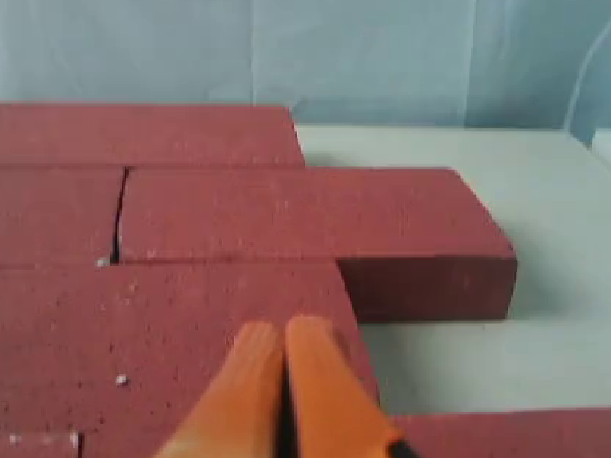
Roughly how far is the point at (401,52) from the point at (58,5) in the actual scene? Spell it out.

Thirty-three centimetres.

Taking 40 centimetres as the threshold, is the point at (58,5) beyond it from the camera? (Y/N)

Y.

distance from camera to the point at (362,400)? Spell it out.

Nine centimetres.

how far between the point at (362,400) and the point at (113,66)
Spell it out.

Sixty-five centimetres.

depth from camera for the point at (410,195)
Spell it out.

Forty-eight centimetres.

